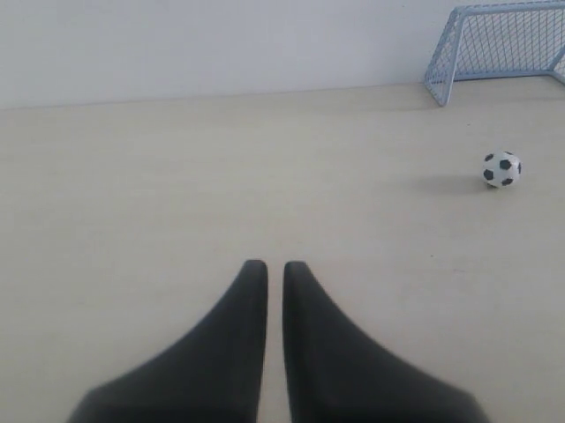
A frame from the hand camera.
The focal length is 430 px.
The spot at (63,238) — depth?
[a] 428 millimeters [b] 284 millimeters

[a]

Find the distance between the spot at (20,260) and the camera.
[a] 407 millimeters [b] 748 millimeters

[a]

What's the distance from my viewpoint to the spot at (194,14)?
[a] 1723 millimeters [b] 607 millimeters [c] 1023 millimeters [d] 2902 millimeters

[b]

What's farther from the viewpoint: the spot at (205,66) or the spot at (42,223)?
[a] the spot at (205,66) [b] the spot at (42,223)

[a]

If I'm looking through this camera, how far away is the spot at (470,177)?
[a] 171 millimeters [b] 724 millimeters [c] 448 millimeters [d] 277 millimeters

[c]

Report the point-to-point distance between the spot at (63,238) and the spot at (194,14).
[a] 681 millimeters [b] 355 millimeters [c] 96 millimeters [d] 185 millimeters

[b]

